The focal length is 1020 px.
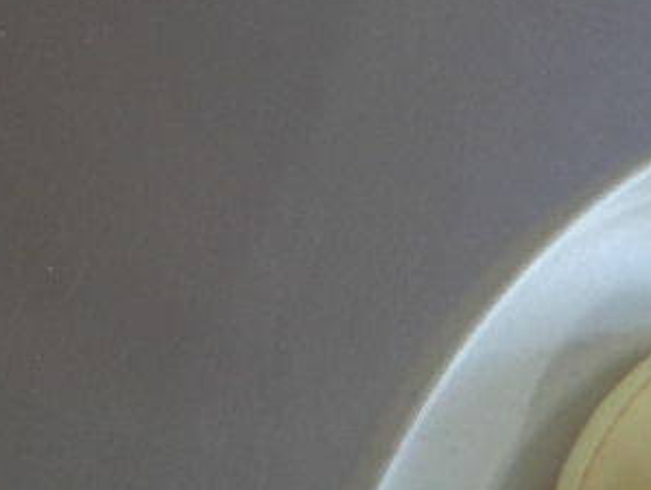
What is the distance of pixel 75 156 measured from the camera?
313 millimetres

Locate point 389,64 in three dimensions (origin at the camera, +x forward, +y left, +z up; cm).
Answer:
(35.7, -2.2, 6.3)

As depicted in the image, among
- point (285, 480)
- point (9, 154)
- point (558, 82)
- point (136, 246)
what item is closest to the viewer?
point (9, 154)

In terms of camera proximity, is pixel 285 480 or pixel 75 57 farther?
pixel 285 480

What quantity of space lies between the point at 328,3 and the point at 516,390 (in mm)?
192

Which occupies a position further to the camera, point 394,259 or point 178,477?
point 394,259

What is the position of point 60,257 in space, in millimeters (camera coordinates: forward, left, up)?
(315, 84, -4)

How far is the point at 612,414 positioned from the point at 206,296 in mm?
169

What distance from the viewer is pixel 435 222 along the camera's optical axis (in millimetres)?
373

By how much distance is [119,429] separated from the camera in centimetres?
33.1

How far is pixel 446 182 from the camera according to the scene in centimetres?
37.3

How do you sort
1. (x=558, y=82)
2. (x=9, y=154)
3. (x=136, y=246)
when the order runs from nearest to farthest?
(x=9, y=154) → (x=136, y=246) → (x=558, y=82)

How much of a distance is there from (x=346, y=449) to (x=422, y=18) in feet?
0.51

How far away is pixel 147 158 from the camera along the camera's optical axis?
32.4cm

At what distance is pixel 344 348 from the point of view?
363mm

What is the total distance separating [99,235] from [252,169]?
2.22 inches

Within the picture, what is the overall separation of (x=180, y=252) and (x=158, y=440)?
0.06 meters

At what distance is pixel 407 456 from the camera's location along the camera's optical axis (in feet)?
0.60

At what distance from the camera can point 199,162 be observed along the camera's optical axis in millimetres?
332

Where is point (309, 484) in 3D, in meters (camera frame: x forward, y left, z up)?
(0.364, 0.006, -0.084)

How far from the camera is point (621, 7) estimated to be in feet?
1.30

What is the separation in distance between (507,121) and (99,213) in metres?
0.16

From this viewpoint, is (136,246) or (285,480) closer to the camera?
(136,246)
